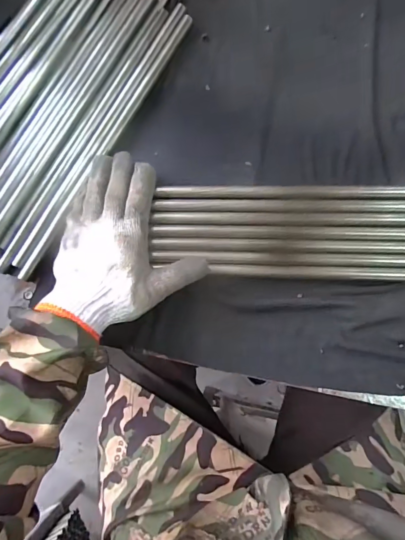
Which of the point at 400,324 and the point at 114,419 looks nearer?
the point at 400,324

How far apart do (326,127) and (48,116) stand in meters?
0.313

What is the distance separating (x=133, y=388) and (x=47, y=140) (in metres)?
0.355

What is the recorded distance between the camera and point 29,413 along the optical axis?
0.260m

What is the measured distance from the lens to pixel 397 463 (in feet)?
1.390

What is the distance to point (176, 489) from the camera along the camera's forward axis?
17.71 inches

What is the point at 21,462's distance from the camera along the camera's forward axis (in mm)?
249

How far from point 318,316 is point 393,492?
0.829 ft

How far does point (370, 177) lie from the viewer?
1.225 feet

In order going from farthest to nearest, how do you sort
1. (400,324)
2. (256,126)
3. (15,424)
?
(256,126) → (400,324) → (15,424)

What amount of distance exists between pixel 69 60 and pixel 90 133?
86 mm

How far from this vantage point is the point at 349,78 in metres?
0.383

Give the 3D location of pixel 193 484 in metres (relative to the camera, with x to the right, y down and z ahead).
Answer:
(-0.012, 0.279, 0.446)

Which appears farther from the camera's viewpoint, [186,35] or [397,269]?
[186,35]

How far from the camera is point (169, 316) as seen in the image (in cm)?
36.8

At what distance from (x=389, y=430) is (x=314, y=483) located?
11.4 cm

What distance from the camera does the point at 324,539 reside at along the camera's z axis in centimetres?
26.1

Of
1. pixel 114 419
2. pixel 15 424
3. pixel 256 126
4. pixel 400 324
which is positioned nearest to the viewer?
pixel 15 424

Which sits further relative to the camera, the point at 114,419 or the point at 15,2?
the point at 114,419

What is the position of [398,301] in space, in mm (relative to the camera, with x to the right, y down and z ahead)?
(205, 33, 359)

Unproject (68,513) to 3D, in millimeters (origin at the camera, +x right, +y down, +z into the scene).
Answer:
(-345, 628, 887)

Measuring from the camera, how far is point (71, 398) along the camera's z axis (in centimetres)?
28.0

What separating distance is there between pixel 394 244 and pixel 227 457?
329mm
